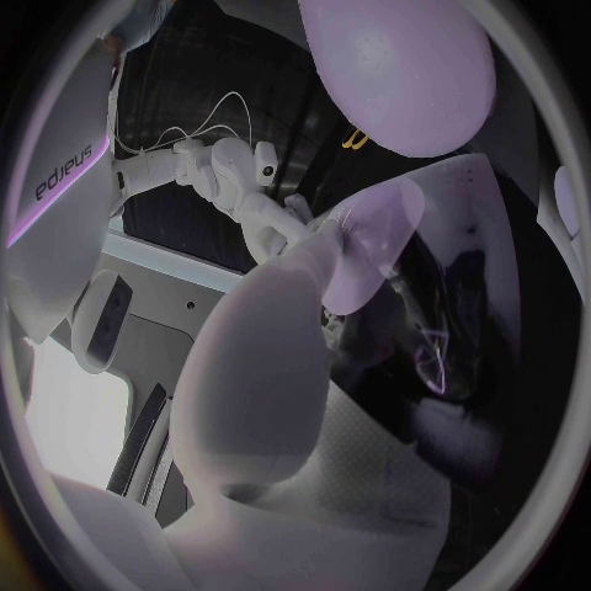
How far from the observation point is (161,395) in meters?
0.366

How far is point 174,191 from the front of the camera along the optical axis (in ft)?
3.409

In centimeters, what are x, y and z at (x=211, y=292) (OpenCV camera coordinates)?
(-84.0, -3.3, 149.7)

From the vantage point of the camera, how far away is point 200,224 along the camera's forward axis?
1.296 metres

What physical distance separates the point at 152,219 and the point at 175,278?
514 mm

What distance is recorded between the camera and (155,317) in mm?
1134

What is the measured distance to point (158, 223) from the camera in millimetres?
1178

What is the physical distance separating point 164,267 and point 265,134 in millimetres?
1323

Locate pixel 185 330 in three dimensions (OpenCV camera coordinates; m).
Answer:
(-0.974, 0.236, 1.247)

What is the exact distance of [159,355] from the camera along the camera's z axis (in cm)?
105.2

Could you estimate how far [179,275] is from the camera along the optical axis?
137.2cm

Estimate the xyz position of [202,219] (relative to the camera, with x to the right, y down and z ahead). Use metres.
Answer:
(-0.836, -0.541, 1.272)

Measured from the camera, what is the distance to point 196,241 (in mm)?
1405

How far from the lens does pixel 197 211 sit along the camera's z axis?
3.964 ft
